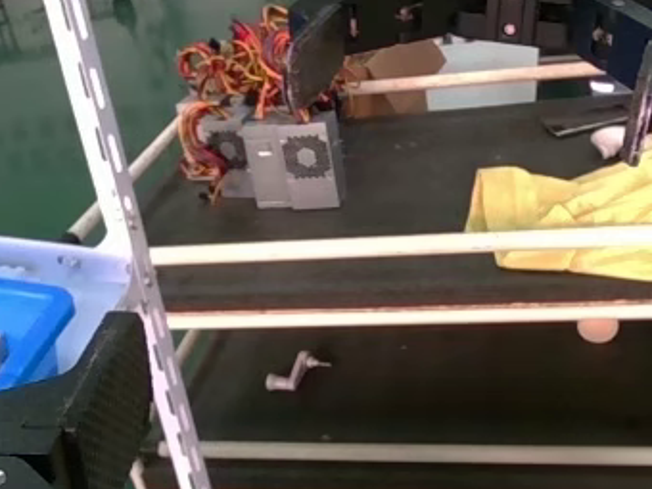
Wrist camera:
Q: depth from camera for the surface at <351, 457>
A: Around 138 cm
Q: depth from camera for the surface at <488, 257>
A: Around 119 cm
Q: depth from camera for the surface at <183, 313>
A: Around 126 cm
Q: depth from camera for the surface at <192, 211>
A: Around 143 cm
Q: depth from camera for the surface at <545, 447>
A: Around 131 cm
Q: depth from camera for the surface at <628, 474>
A: Around 126 cm
